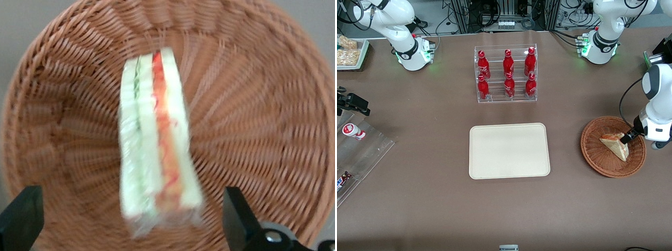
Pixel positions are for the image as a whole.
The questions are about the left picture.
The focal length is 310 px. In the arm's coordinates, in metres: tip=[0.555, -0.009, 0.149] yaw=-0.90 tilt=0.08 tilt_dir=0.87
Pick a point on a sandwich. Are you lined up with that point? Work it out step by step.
Sandwich: at (158, 136)
Going straight down, the gripper lands at: (139, 170)
Gap right in the picture ≈ 0.011 m
Gap up in the picture ≈ 0.018 m
Picture right, in the arm's axes = (cos(yaw), sin(yaw)) = (cos(-0.90), sin(-0.90)) = (0.622, -0.783)
Picture up, in the arm's axes = (-sin(yaw), cos(yaw)) = (0.783, 0.622)
Move = gap right × picture right + gap up × picture up = 0.011 × (0.622, -0.783) + 0.018 × (0.783, 0.622) = (0.021, 0.003) m
Goal = tip + move = (0.555, -0.009) + (0.021, 0.003) = (0.576, -0.006) m
Length of the move = √(0.021² + 0.003²) = 0.021 m
Lined up (within 0.02 m)? 0.021 ≥ 0.02, so no
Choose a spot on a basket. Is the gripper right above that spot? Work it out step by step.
Basket: at (61, 104)
Going straight down, the gripper lands at: (139, 170)
Gap right in the picture ≈ -0.082 m
Gap up in the picture ≈ 0.030 m
Picture right, in the arm's axes = (cos(yaw), sin(yaw)) = (cos(-0.90), sin(-0.90)) = (0.622, -0.783)
Picture up, in the arm's axes = (-sin(yaw), cos(yaw)) = (0.783, 0.622)
Move = gap right × picture right + gap up × picture up = -0.082 × (0.622, -0.783) + 0.030 × (0.783, 0.622) = (-0.028, 0.083) m
Goal = tip + move = (0.555, -0.009) + (-0.028, 0.083) = (0.527, 0.074) m
Length of the move = √((-0.028)² + 0.083²) = 0.088 m
Lined up (within 0.02 m)? 0.088 ≥ 0.02, so no
